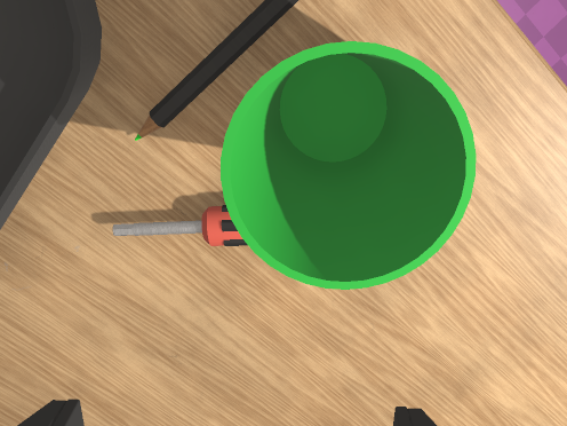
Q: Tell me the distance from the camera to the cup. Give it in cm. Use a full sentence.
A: The picture puts the cup at a depth of 27.5 cm.
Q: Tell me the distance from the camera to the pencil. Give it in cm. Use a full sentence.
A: The picture puts the pencil at a depth of 25.6 cm.
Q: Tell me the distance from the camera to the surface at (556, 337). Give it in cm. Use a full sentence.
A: The picture puts the surface at (556, 337) at a depth of 33.4 cm.
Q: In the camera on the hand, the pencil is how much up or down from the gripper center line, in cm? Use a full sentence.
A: The gripper's vertical error to the pencil, expressed in its own frame, is 3.5 cm up.
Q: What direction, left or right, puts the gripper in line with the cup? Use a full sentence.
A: Horizontally, the cup is offset from the gripper to the right.
